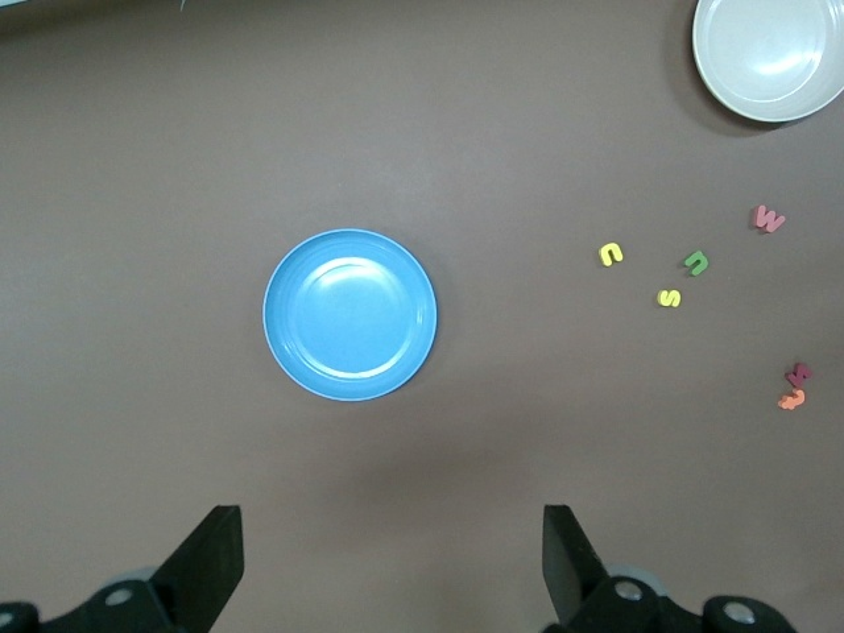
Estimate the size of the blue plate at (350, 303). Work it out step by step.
Real size: about 19.6 cm
Edge pixels: (264, 315), (435, 315)
Size in pixels = 435 - 264 = 171 px
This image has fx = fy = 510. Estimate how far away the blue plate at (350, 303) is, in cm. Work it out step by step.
Depth = focal length * real size / size in pixels = 510 * 19.6 / 171 = 58.5 cm
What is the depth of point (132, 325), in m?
0.602
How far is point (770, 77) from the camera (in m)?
0.586
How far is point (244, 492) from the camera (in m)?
0.626
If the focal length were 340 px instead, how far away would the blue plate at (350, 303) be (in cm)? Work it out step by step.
Depth = focal length * real size / size in pixels = 340 * 19.6 / 171 = 39.0 cm
